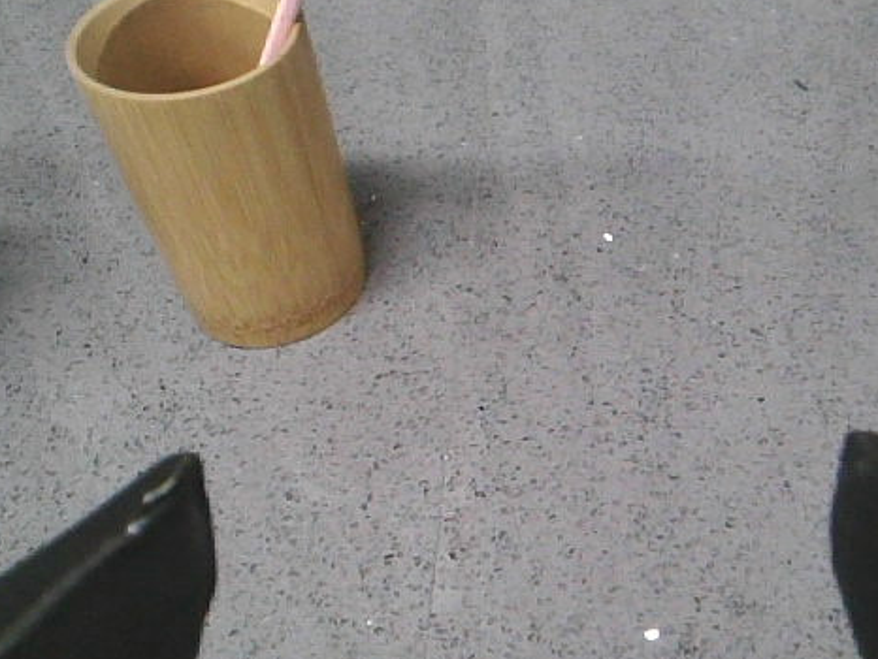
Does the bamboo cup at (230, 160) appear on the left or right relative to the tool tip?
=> left
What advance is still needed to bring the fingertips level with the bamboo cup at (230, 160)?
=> 203 mm
